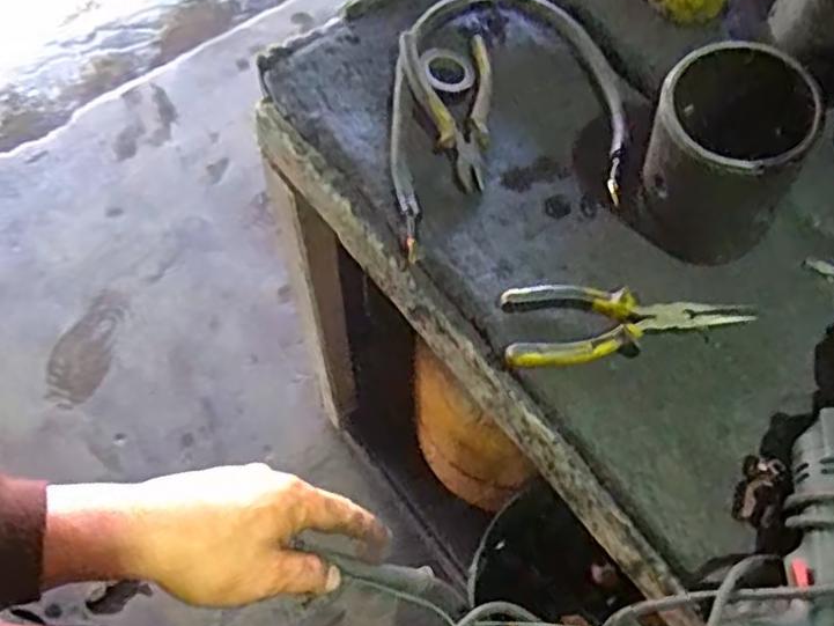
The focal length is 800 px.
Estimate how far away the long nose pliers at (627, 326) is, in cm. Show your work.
Edges: (511, 344), (742, 324)
True size parallel to the image plane ~ 18.0 cm
Size in pixels = sqrt((742 - 511)**2 + (344 - 324)**2) = 232 px
Depth = focal length * true size / size in pixels = 800 * 18.0 / 232 = 62.1 cm
